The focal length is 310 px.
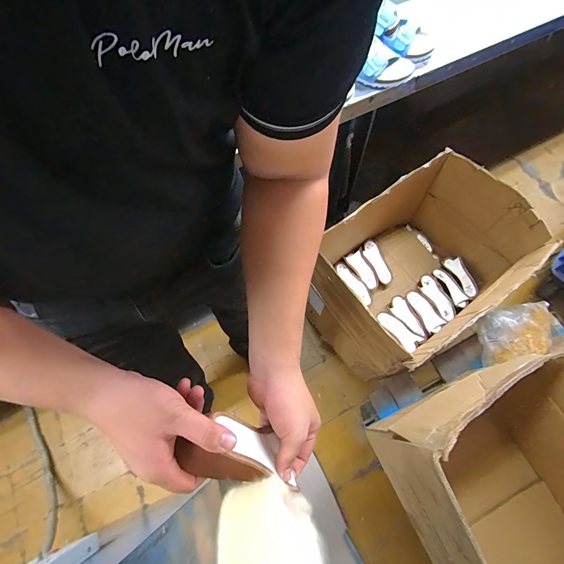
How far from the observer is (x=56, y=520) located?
1.039m

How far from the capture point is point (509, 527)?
834 millimetres

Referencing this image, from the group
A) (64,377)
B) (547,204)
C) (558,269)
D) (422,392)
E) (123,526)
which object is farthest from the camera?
(547,204)

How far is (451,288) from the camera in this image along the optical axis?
1.245 m

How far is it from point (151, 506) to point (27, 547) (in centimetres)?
44.5

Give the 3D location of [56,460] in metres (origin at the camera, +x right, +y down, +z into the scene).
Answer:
(-0.843, 0.667, 1.163)

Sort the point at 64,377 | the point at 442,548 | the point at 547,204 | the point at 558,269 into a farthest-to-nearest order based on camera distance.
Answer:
1. the point at 547,204
2. the point at 558,269
3. the point at 442,548
4. the point at 64,377

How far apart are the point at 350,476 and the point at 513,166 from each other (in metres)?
1.846

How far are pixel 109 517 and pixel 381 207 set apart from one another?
156.3cm

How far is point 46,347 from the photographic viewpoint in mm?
304

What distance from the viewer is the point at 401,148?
1892 millimetres

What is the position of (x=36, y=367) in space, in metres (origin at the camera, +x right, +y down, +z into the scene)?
(-0.228, 0.079, 0.289)

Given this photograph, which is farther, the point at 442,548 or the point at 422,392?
the point at 422,392

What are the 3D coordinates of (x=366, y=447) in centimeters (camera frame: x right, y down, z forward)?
(30.9, 60.6, 113.9)

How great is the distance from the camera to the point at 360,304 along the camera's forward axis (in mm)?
847

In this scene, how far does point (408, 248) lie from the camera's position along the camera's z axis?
1.348m

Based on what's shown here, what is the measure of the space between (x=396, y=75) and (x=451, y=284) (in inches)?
32.55

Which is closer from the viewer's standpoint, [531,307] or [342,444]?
[531,307]

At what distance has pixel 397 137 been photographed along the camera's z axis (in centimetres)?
190.3

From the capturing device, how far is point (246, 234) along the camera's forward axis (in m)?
0.388

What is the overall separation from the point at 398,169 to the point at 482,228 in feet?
2.857

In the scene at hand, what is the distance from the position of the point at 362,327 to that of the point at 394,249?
56.1cm

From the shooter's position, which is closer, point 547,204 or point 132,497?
point 132,497
